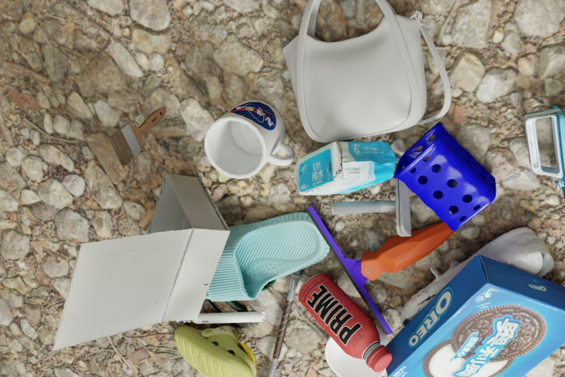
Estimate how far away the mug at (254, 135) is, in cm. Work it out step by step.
Edges: (204, 151), (284, 124)
Physical span across the view ≈ 12.2 cm
Apparent span = sqrt((284 - 204)^2 + (151 - 124)^2) = 84 px
Focal length ≈ 620 px
Distance = focal length * physical span / apparent span = 620 * 12.2 / 84 = 90.0 cm
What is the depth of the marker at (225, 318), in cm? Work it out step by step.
Edges: (193, 319), (265, 317)
Physical span across the view ≈ 12.2 cm
Apparent span = sqrt((265 - 193)^2 + (319 - 317)^2) = 72 px
Distance = focal length * physical span / apparent span = 620 * 12.2 / 72 = 105.1 cm
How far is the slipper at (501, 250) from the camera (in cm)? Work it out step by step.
Edges: (401, 310), (553, 258)
Physical span across the view ≈ 23.5 cm
Apparent span = sqrt((553 - 401)^2 + (310 - 258)^2) = 161 px
Distance = focal length * physical span / apparent span = 620 * 23.5 / 161 = 90.5 cm
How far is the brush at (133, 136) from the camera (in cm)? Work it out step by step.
Edges: (164, 107), (116, 155)
Physical span across the view ≈ 9.8 cm
Apparent span = sqrt((164 - 116)^2 + (155 - 107)^2) = 68 px
Distance = focal length * physical span / apparent span = 620 * 9.8 / 68 = 89.4 cm
